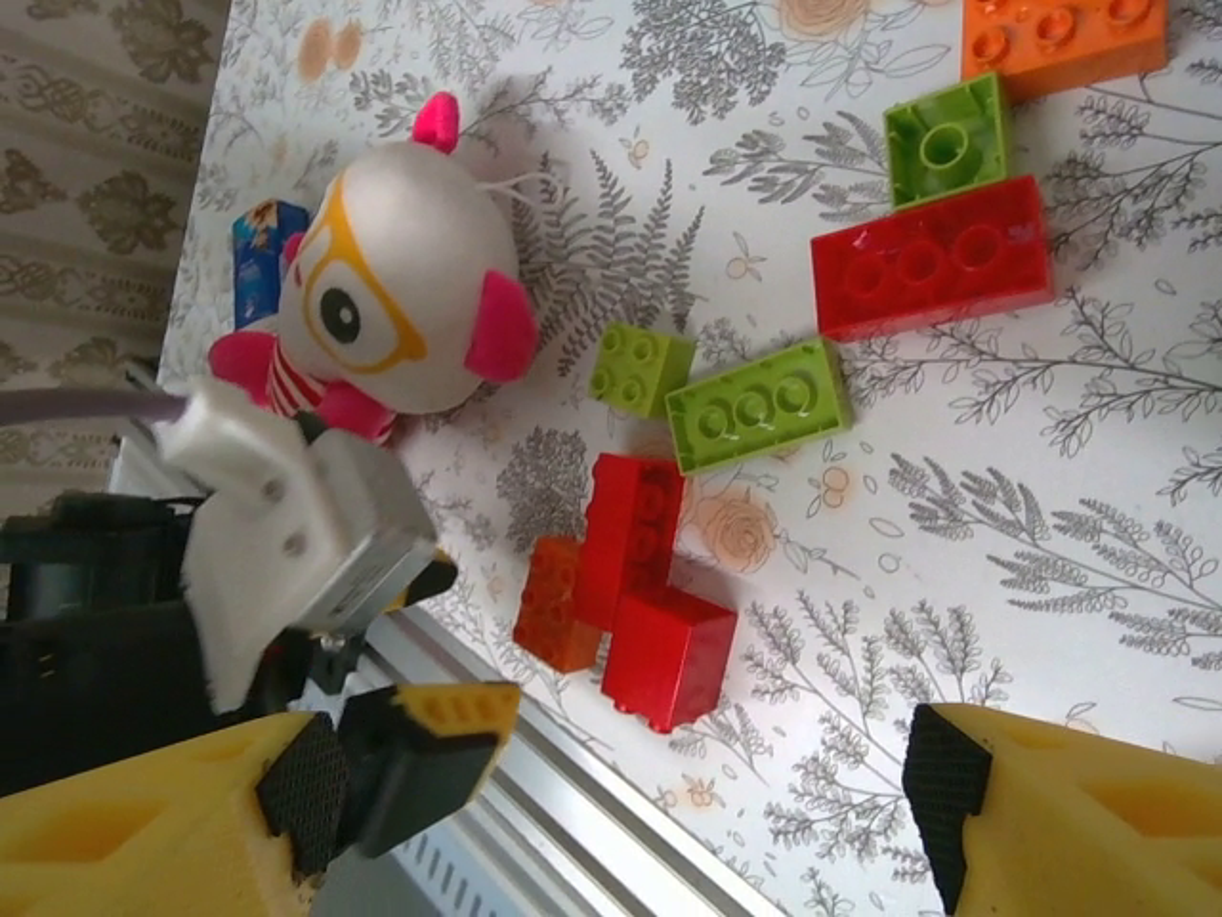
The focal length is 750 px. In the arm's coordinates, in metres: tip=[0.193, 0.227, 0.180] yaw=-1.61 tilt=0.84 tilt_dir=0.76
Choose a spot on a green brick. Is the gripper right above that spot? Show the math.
Green brick: pixel (755, 405)
Going straight down, the gripper lands at: (968, 617)
Gap right in the picture ≈ -0.064 m
Gap up in the picture ≈ 0.072 m
Picture right, in the arm's axes = (cos(yaw), sin(yaw)) = (cos(-1.61), sin(-1.61)) = (-0.039, -0.999)
Picture up, in the arm's axes = (-sin(yaw), cos(yaw)) = (0.999, -0.039)
Move = gap right * picture right + gap up * picture up = -0.064 * (-0.039, -0.999) + 0.072 * (0.999, -0.039) = (0.074, 0.061) m
Goal = tip + move = (0.193, 0.227) + (0.074, 0.061) = (0.267, 0.288) m
Length of the move = sqrt(0.074^2 + 0.061^2) = 0.096 m
Lined up (within 0.02 m)? 0.096 >= 0.02, so no
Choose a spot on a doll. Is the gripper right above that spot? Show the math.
Doll: pixel (392, 287)
Going straight down, the gripper lands at: (968, 617)
Gap right in the picture ≈ -0.181 m
Gap up in the picture ≈ 0.124 m
Picture right, in the arm's axes = (cos(yaw), sin(yaw)) = (cos(-1.61), sin(-1.61)) = (-0.039, -0.999)
Picture up, in the arm's axes = (-sin(yaw), cos(yaw)) = (0.999, -0.039)
Move = gap right * picture right + gap up * picture up = -0.181 * (-0.039, -0.999) + 0.124 * (0.999, -0.039) = (0.131, 0.176) m
Goal = tip + move = (0.193, 0.227) + (0.131, 0.176) = (0.324, 0.403) m
Length of the move = sqrt(0.131^2 + 0.176^2) = 0.219 m
Lined up (within 0.02 m)? 0.219 >= 0.02, so no
